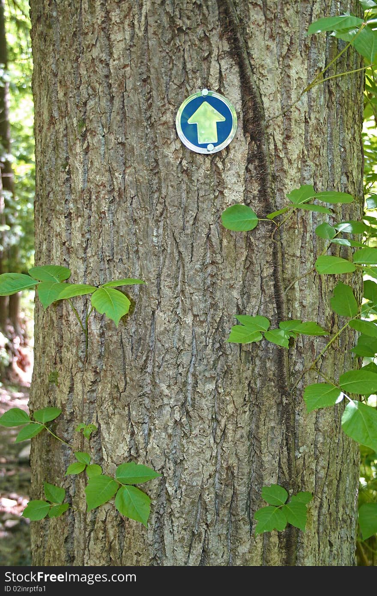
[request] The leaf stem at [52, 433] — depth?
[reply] Maybe 107 centimetres.
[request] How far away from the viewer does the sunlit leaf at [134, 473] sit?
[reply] Estimated at 98 centimetres.
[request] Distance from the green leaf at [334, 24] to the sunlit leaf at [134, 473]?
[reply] Best guess: 71 centimetres.
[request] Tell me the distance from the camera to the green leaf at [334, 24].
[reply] Somewhere near 87 centimetres.
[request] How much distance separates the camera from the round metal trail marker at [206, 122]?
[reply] Approximately 96 centimetres.
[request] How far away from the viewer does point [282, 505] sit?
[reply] 98 centimetres or so.
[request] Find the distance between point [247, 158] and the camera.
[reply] Point [247, 158] sits about 98 centimetres away.
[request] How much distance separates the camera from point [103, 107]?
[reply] It's 100 centimetres away.
